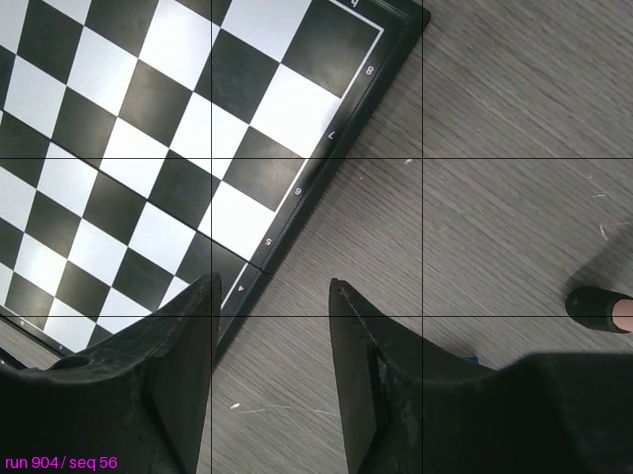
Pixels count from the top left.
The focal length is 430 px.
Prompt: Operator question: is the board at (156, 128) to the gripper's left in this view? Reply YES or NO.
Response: YES

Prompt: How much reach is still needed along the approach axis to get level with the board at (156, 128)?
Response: ~99 mm

